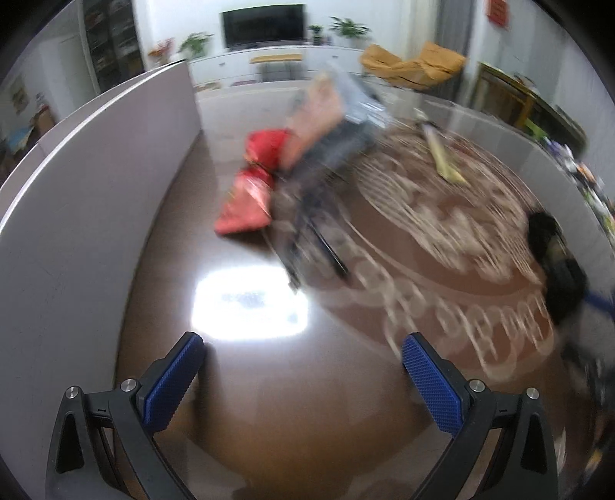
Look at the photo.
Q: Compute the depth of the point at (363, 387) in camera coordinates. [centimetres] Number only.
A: 10.0
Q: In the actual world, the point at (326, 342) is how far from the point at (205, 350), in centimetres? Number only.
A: 6.2
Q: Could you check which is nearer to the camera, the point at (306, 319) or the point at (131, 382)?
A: point at (131, 382)
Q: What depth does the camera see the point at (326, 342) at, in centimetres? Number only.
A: 11.2
